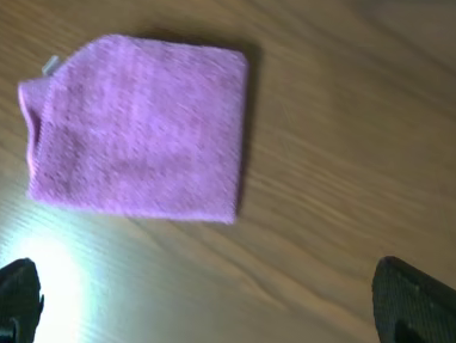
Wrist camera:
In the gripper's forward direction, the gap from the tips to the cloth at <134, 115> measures 184 millimetres.
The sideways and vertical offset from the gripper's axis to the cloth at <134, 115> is 48 millimetres to the left and 23 millimetres down.
